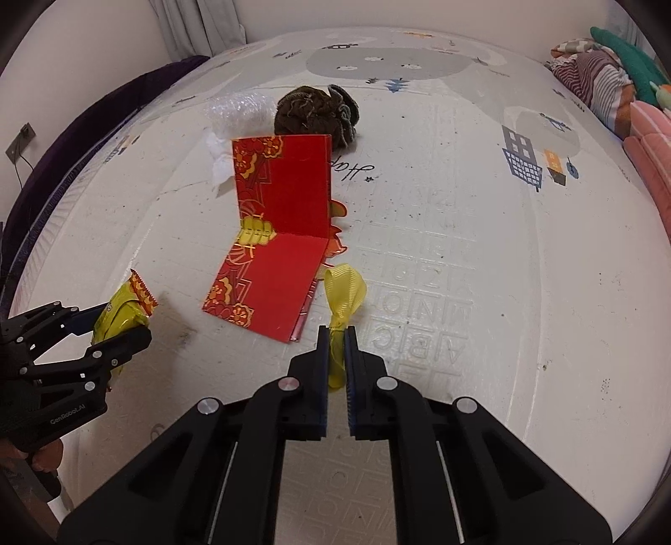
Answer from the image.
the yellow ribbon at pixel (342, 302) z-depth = 13 cm.
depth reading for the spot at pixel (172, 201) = 26 cm.
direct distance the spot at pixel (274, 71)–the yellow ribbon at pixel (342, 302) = 59 cm.
